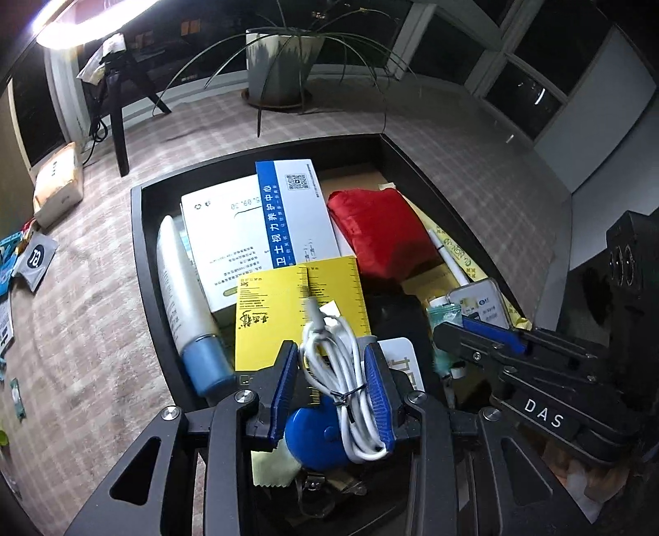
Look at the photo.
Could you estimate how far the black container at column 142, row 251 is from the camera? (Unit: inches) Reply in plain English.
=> In this image, the depth of the black container at column 142, row 251 is roughly 6.8 in.
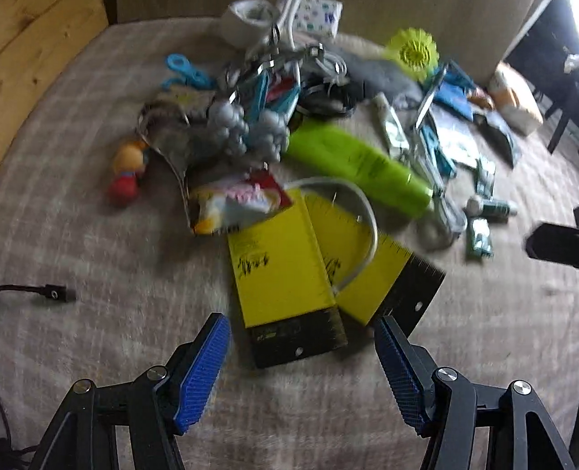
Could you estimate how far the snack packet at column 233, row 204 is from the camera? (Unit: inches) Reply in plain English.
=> In this image, the depth of the snack packet at column 233, row 204 is roughly 6.1 in.
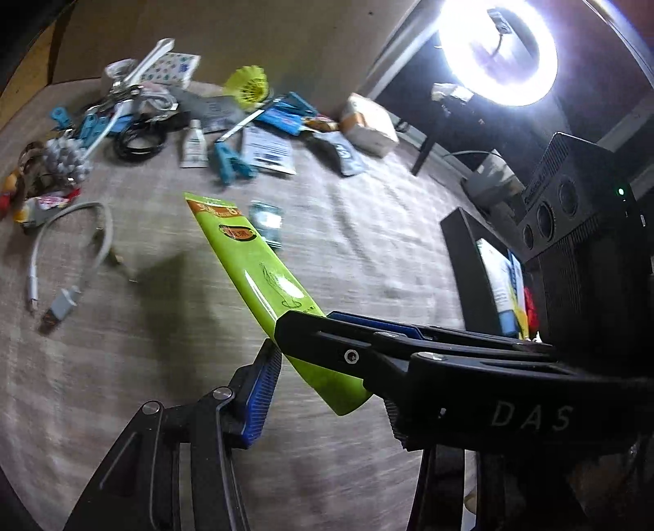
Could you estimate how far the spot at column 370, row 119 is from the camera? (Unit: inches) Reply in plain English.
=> In this image, the depth of the spot at column 370, row 119 is roughly 13.9 in.
